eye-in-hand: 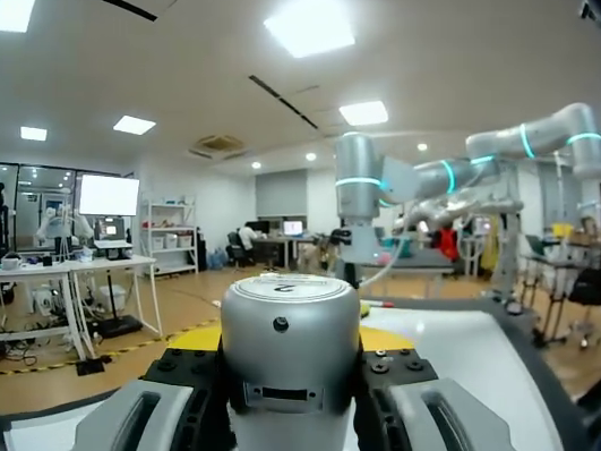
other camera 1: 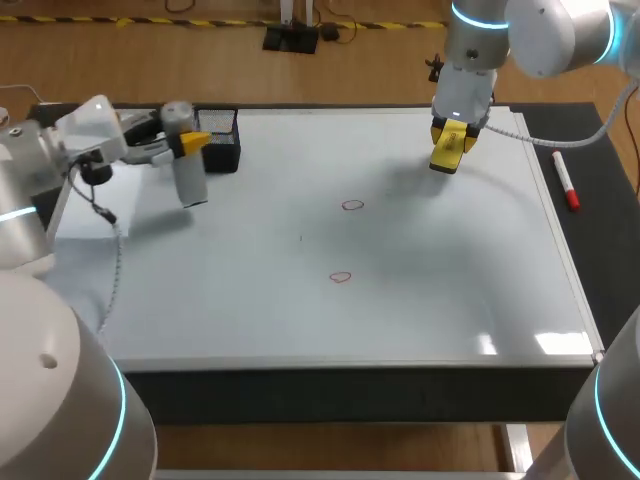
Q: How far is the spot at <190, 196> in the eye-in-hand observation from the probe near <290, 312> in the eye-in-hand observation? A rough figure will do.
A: 5.4 m.
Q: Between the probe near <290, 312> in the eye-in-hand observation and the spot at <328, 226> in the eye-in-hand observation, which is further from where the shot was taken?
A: The spot at <328, 226> in the eye-in-hand observation.
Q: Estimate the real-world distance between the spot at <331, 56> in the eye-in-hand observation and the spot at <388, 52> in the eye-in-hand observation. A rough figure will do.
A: 0.6 m.
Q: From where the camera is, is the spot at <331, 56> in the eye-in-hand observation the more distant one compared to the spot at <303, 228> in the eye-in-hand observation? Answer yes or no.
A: No.
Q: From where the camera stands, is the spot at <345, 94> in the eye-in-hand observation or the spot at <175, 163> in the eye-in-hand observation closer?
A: The spot at <345, 94> in the eye-in-hand observation.
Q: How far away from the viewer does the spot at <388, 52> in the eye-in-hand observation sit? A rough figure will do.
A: 1.8 m.
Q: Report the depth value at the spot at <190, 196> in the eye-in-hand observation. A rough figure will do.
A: 4.9 m.
